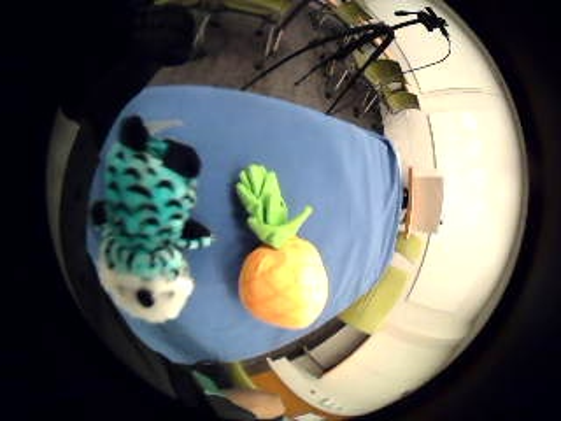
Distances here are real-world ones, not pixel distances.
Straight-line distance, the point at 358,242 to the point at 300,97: 1.319m.
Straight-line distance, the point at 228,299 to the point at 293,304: 0.080m.
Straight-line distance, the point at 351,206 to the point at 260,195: 0.180m.
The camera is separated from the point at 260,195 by 0.118m.
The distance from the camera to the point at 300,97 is 1.022m.
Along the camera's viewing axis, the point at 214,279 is 0.115m out.
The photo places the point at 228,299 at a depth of 0.123m.
